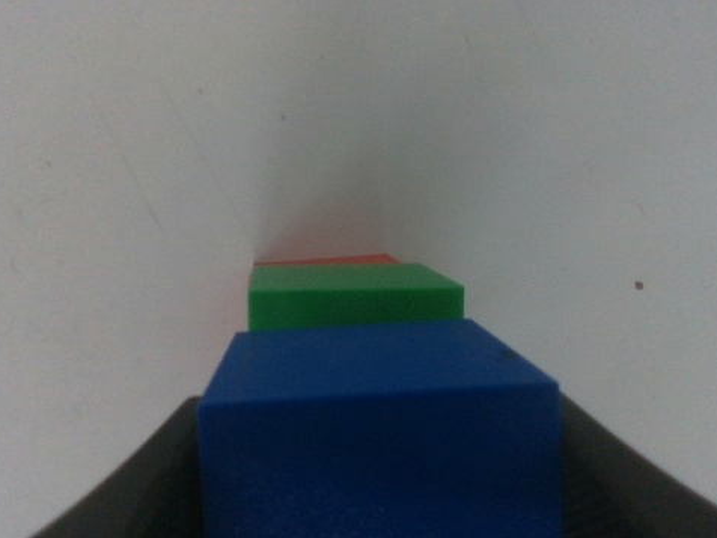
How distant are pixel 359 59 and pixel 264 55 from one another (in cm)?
3.3

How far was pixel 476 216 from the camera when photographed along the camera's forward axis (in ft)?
0.838

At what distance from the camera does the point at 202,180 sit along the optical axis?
0.791 feet

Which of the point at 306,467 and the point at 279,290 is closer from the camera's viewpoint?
the point at 306,467

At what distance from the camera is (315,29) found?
24.0cm

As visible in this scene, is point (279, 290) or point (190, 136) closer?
point (279, 290)

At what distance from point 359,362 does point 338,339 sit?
2.2cm

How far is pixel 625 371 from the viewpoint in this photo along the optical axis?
0.885 feet

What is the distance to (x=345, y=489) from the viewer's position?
0.104 meters

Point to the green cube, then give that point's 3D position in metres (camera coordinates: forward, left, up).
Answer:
(351, 296), at (0.177, 0.002, -0.007)

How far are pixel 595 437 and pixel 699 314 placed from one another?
20.2 centimetres

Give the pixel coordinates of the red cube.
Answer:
(324, 261)

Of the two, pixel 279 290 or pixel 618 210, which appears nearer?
pixel 279 290

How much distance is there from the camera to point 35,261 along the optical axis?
23.7 centimetres

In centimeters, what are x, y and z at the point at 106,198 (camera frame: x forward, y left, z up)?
(23.8, 8.8, 2.5)

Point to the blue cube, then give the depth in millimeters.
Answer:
[377,437], 105 millimeters

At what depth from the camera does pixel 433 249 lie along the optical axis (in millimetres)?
255

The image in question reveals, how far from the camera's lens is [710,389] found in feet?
0.904

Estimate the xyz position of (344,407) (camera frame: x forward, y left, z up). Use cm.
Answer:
(10.5, 0.2, -2.1)

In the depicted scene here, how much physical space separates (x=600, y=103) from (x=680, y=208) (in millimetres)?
52
